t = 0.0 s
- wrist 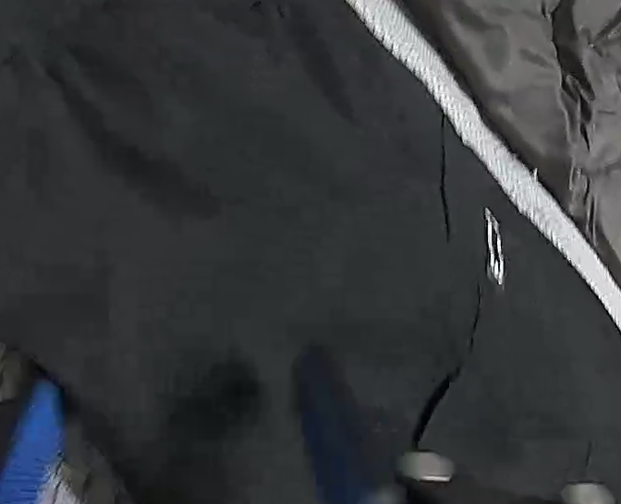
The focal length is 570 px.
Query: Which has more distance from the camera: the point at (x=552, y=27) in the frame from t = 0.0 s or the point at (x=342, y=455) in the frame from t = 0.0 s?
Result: The point at (x=552, y=27) in the frame from t = 0.0 s
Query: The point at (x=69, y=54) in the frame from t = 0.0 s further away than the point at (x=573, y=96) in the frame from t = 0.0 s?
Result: No
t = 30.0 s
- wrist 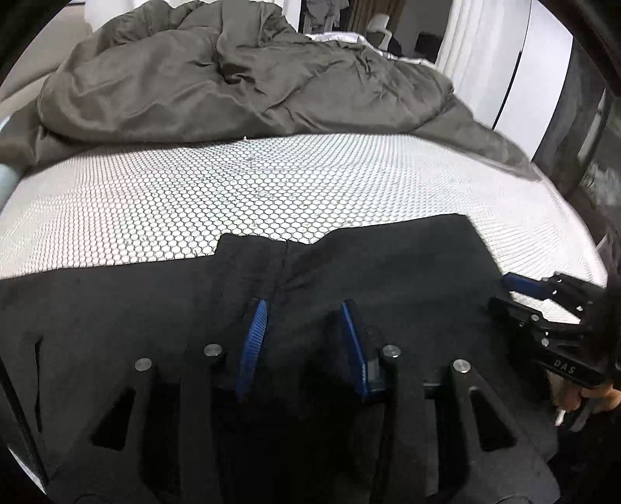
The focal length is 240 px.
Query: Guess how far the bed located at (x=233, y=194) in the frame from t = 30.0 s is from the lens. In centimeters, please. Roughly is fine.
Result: Around 28 cm
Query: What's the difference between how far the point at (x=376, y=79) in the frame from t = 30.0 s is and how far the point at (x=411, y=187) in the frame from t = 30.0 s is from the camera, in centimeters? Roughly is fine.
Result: Around 16 cm
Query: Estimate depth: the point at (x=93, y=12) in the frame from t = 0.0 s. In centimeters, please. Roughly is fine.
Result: Around 19 cm
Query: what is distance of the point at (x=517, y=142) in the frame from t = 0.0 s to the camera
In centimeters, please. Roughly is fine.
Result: Around 69 cm
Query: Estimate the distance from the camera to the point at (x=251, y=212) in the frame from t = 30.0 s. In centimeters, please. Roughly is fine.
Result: Around 27 cm
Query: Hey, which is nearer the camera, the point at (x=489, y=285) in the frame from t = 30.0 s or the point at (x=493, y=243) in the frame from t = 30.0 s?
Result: The point at (x=489, y=285) in the frame from t = 30.0 s
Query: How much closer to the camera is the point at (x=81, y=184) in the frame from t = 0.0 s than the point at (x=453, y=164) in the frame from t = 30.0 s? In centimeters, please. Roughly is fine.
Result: 31 cm
